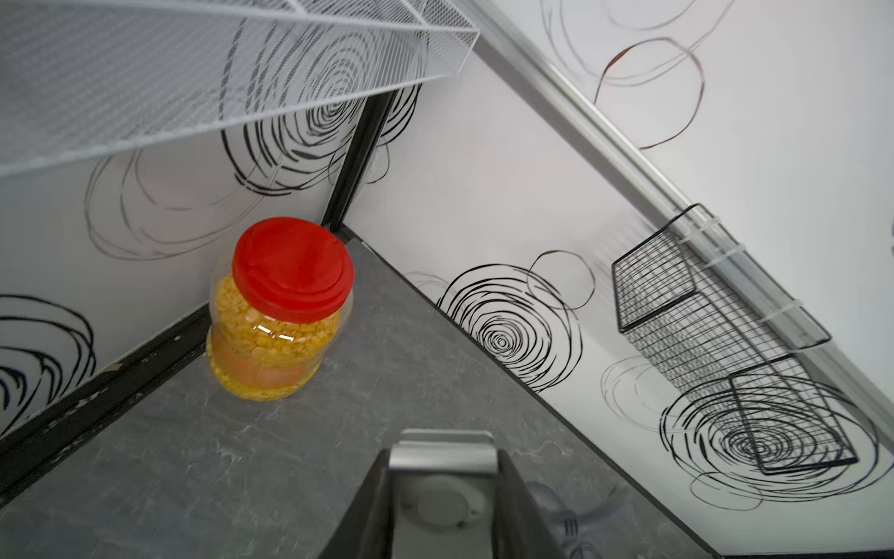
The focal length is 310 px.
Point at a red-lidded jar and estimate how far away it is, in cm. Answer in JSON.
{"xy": [281, 303], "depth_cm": 27.8}
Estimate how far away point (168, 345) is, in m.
0.408
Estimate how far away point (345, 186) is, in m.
0.585
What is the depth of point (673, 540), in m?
0.676
